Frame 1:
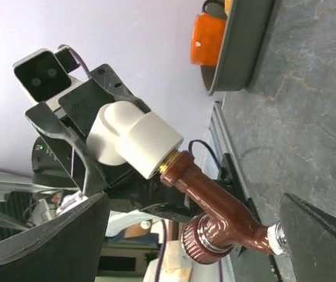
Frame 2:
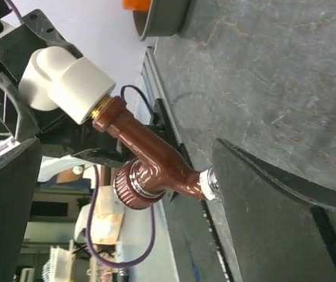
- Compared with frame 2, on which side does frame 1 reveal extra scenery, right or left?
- Left.
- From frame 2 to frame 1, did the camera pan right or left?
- Left.
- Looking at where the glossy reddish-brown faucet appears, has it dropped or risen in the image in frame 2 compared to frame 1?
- Risen.
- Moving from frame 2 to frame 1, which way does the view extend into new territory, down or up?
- Up.
